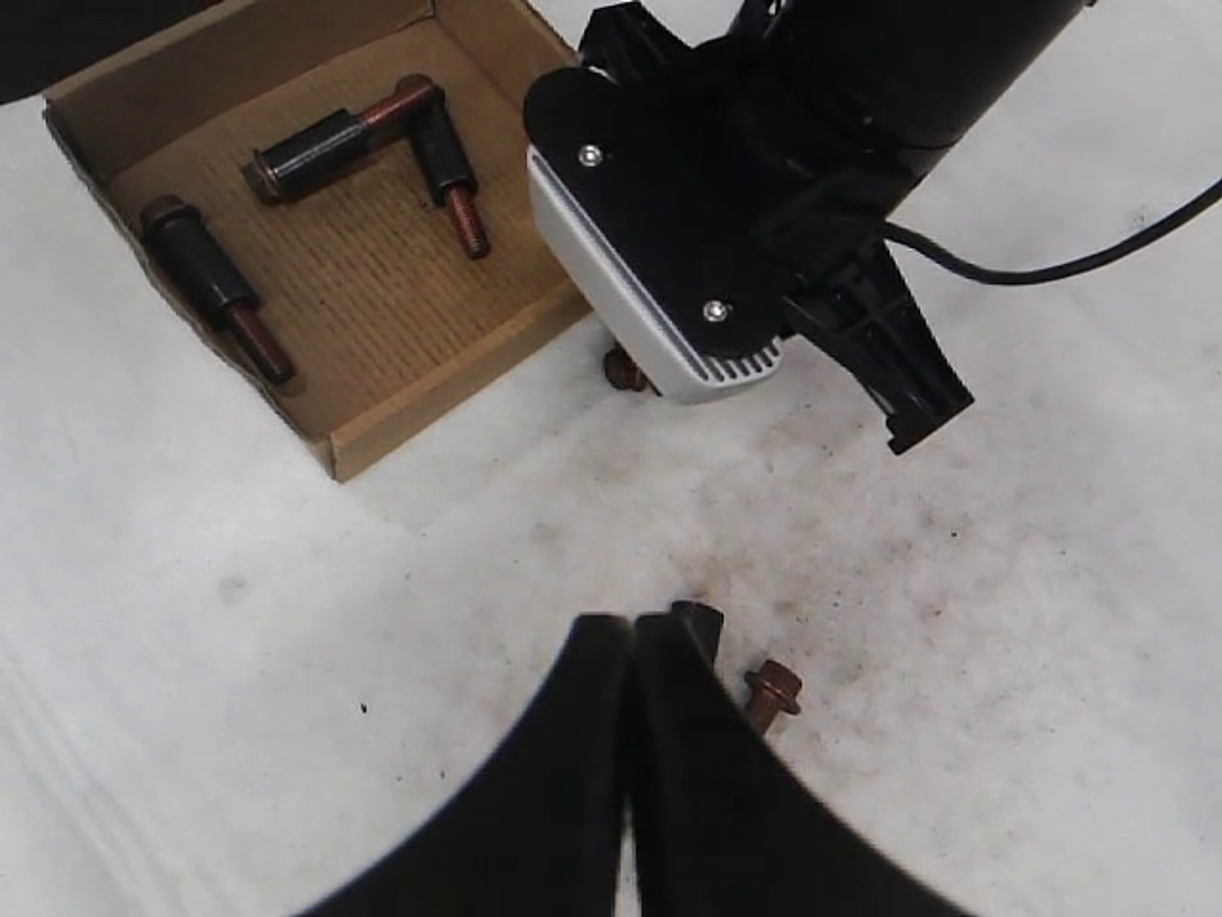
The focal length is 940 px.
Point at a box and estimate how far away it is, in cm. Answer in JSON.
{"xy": [459, 392], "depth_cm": 31.7}
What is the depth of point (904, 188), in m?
0.23
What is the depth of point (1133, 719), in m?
0.34
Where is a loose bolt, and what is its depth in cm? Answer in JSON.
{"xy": [776, 686], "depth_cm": 30.0}
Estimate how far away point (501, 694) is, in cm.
29.8
